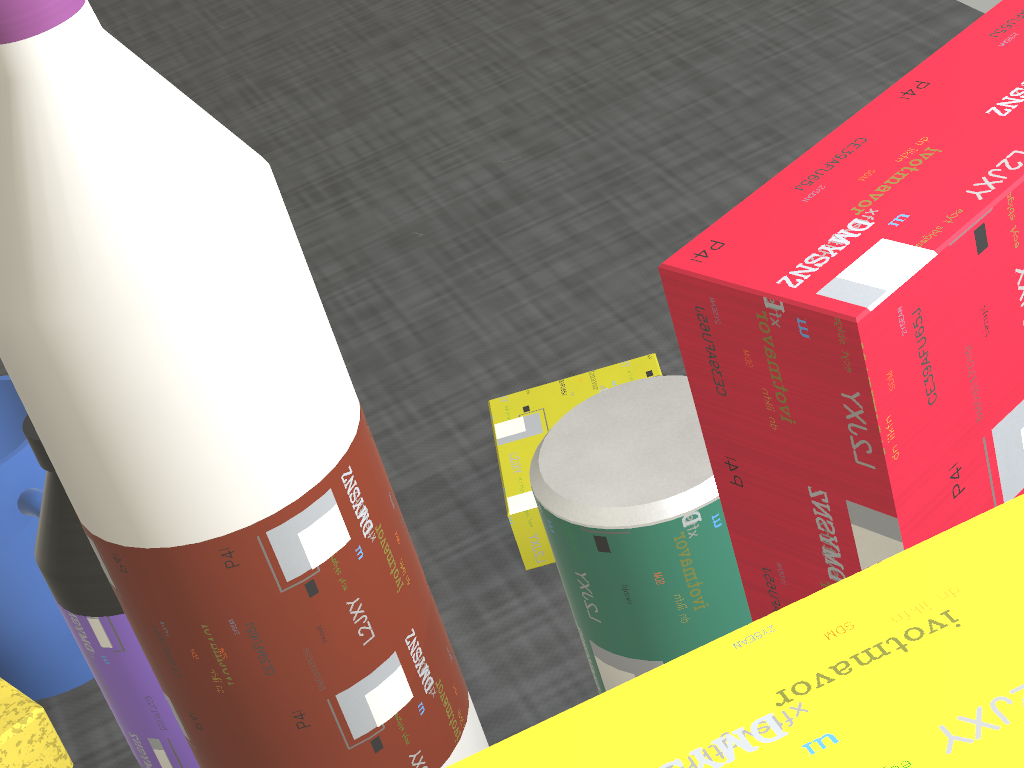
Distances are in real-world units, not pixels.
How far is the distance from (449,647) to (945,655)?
387 mm

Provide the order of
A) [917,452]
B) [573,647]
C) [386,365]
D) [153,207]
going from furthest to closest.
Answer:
[386,365] → [573,647] → [153,207] → [917,452]

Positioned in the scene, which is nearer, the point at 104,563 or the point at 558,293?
the point at 104,563

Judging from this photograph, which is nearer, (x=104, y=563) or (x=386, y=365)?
(x=104, y=563)

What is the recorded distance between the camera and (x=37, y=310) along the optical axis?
51.3 centimetres

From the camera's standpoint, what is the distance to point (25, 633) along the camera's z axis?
2.474 feet

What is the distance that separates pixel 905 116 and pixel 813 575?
0.119 metres

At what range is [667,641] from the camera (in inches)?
24.02

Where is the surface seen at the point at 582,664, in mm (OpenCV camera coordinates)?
(25, 98, 704)

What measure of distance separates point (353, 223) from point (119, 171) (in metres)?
0.525

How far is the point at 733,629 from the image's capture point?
0.611m

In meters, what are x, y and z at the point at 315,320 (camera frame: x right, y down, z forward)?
(-0.054, -0.018, 0.556)

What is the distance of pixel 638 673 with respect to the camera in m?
0.623

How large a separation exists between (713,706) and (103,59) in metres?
0.309

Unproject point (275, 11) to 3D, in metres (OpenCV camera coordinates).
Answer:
(-0.155, -0.244, 1.314)

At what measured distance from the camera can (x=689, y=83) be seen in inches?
41.81

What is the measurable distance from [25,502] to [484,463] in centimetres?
19.1

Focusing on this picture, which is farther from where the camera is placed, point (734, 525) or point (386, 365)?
point (386, 365)

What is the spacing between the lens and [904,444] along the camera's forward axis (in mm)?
465

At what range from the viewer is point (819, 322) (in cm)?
45.1

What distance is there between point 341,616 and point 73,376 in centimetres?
10.9

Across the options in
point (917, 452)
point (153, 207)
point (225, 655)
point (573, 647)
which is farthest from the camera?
point (573, 647)

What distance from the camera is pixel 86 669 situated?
77.1cm
